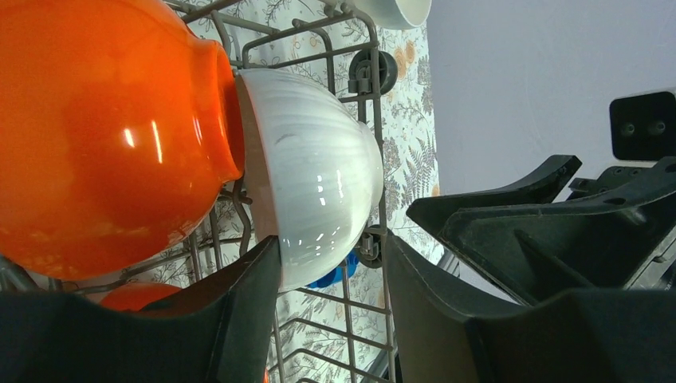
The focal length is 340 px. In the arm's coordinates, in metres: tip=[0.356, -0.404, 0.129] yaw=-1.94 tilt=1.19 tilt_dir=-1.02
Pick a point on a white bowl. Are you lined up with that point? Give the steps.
White bowl: pixel (313, 165)
Spot straight below the gripper: (326, 237)
Gap right in the picture ≈ -0.010 m
Gap up in the picture ≈ 0.031 m
Picture right, in the arm's axes = (cos(yaw), sin(yaw)) = (cos(-1.94), sin(-1.94)) = (-0.361, -0.933)
Picture up, in the arm's axes = (-sin(yaw), cos(yaw)) = (0.933, -0.361)
Move = gap right × picture right + gap up × picture up = -0.010 × (-0.361, -0.933) + 0.031 × (0.933, -0.361) = (0.033, -0.002) m
Target = tip + move = (0.356, -0.404) + (0.033, -0.002) = (0.389, -0.406) m
Length of the move = √(0.033² + (-0.002)²) = 0.033 m
Lined up (within 0.02 m)? 0.033 ≥ 0.02, so no
